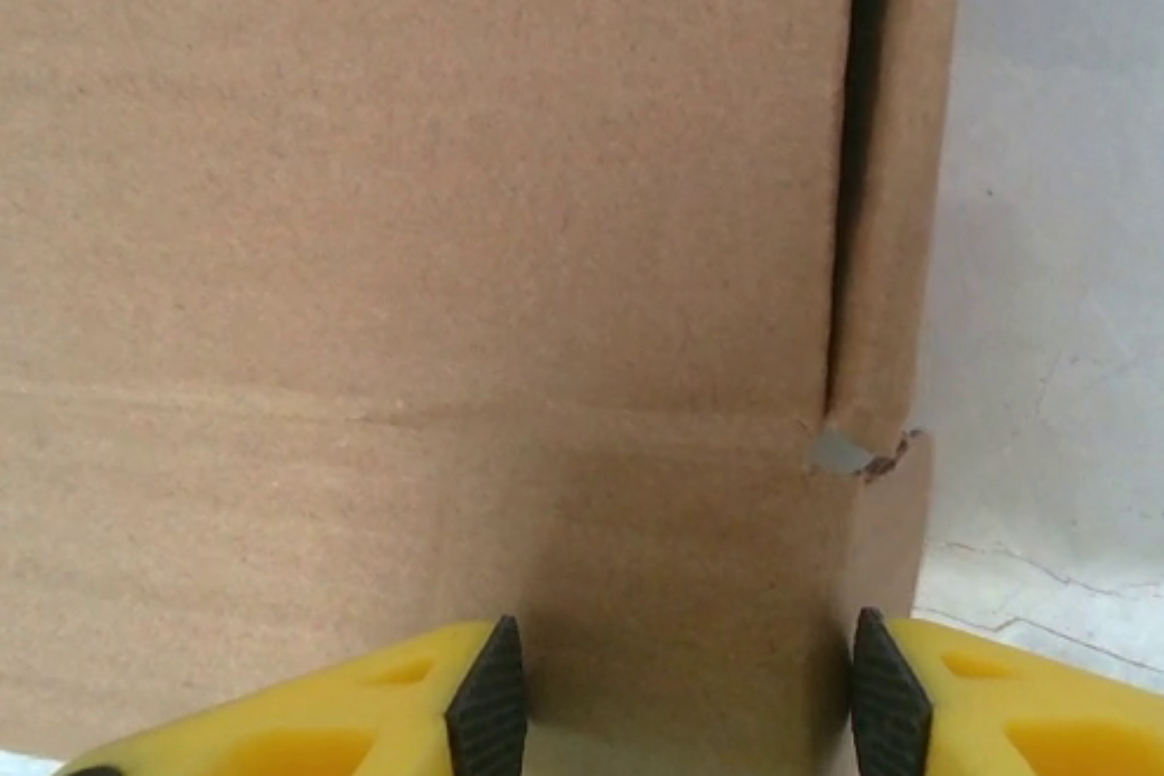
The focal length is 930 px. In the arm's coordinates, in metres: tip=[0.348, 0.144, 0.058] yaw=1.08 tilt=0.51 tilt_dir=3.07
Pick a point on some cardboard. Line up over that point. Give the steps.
Cardboard: pixel (429, 257)
Where the gripper would land: (690, 661)
Error right in the image ~ -0.030 m
Error up in the image ~ 0.043 m
Image right, in the arm's axes = (cos(yaw), sin(yaw)) = (cos(1.08), sin(1.08)) = (0.471, 0.882)
Image up, in the arm's axes = (-sin(yaw), cos(yaw)) = (-0.882, 0.471)
Move = error right * image right + error up * image up = -0.030 * (0.471, 0.882) + 0.043 * (-0.882, 0.471) = (-0.052, -0.006) m
New position = tip + move = (0.348, 0.144) + (-0.052, -0.006) = (0.296, 0.138) m
Distance to move = sqrt((-0.052)**2 + (-0.006)**2) = 0.052 m
Lined up to begin with (within 0.02 m)? 0.052 >= 0.02, so no
